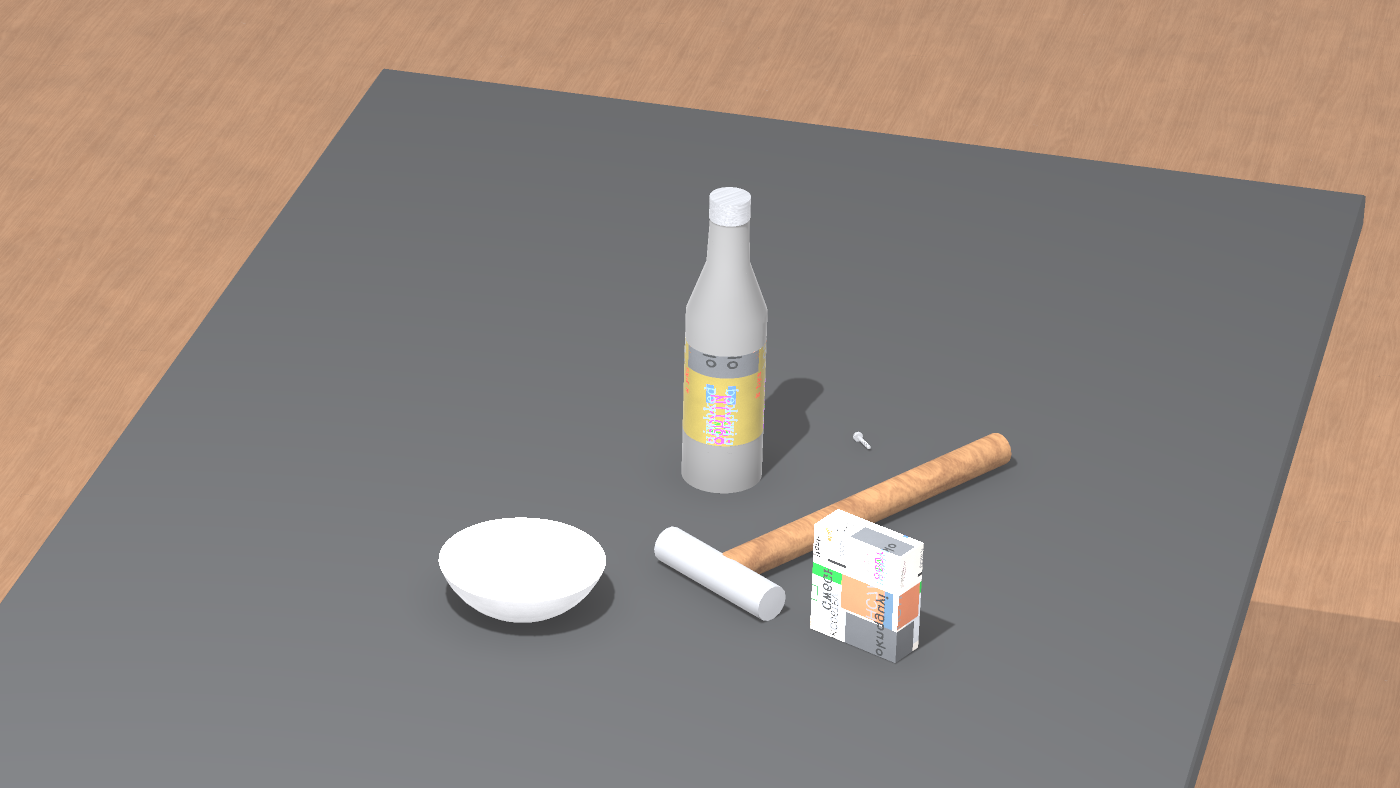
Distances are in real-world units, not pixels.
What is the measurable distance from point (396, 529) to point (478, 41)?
2.83m

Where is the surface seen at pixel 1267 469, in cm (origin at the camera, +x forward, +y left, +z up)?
(389.3, -42.6, -5.7)

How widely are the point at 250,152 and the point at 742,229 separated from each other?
2.58 metres

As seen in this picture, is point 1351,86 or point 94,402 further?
point 1351,86

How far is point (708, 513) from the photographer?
3.81m

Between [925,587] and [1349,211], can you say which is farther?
[1349,211]

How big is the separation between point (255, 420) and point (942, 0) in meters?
2.91

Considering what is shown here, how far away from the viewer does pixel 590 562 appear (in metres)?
3.70

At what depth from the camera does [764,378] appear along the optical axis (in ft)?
12.54

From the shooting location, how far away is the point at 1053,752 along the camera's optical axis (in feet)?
11.61

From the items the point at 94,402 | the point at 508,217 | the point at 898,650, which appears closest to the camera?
the point at 898,650

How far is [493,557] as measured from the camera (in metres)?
3.72

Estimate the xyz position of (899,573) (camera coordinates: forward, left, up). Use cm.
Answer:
(360.0, -13.9, -12.5)

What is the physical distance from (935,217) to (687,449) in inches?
19.41

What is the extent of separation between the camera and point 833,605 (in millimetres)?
3651

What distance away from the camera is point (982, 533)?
3.80 m

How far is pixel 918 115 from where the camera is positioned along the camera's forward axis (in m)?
6.41
